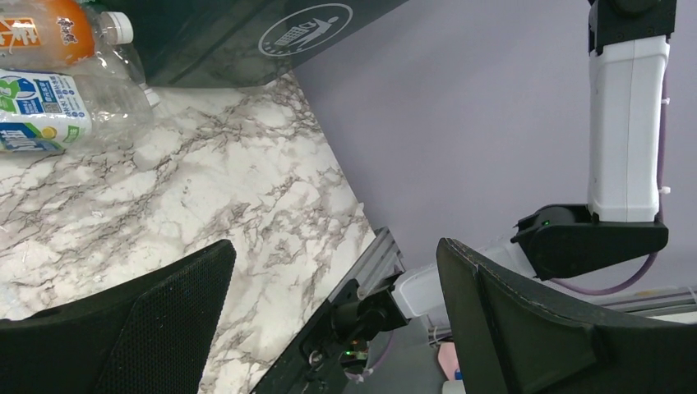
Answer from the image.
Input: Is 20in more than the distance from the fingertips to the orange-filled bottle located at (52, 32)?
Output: yes
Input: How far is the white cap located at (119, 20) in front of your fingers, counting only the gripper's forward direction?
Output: about 0.297m
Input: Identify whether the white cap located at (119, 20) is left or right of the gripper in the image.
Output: left
